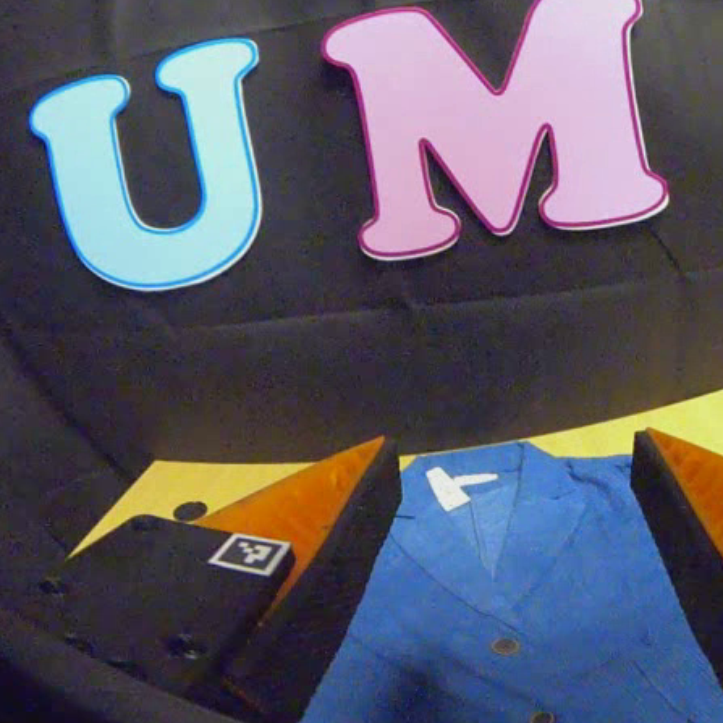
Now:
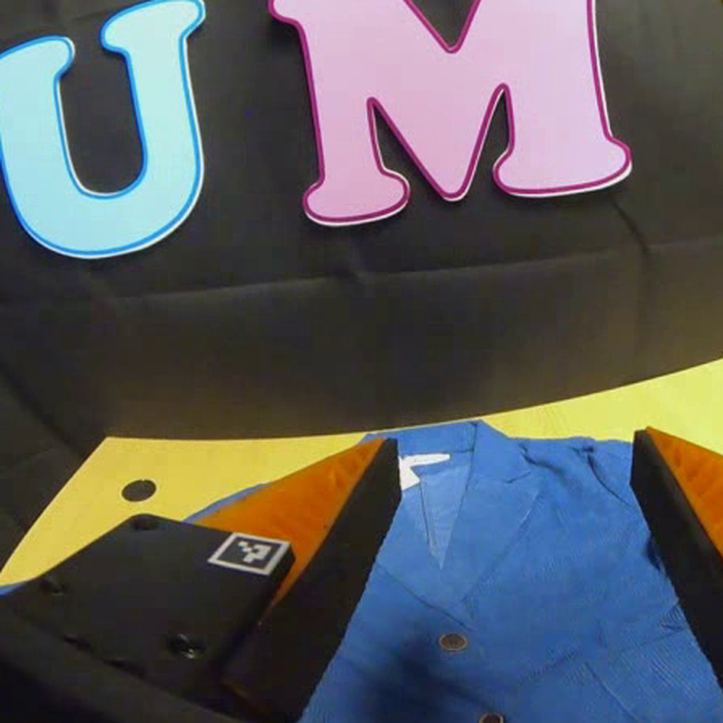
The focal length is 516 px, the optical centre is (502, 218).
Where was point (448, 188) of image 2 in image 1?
[497, 223]
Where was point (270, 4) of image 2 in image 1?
[322, 48]
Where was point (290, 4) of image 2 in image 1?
[341, 48]
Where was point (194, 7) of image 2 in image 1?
[247, 49]
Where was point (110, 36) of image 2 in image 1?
[165, 76]
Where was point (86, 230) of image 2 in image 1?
[144, 264]
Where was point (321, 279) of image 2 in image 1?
[374, 310]
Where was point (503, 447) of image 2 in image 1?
[550, 466]
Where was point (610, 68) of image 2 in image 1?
[646, 106]
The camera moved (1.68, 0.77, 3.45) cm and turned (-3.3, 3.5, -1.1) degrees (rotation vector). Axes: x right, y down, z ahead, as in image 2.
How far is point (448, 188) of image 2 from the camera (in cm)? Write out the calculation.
Same point in image 1: (497, 223)
Lens distortion: small
Corrected for the turn = (497, 223) rotated by (3.3, -3.5, 1.1) degrees = (466, 193)
Disparity in x = 466 − 448 = 18 px
Pixels from centre = 466 − 502 = -36 px
Depth = (focal length × move right − pixels from centre × move ahead) / disparity = (516 × 1.68 − (-36) × 3.45) / 18 = (866.88 − (-124.2)) / 18 = 991.08 / 18 = 55.1 cm
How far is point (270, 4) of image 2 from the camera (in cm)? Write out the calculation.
Same point in image 1: (322, 48)
Lens distortion: too large to triangulate
Depth ≈ 48.0 cm
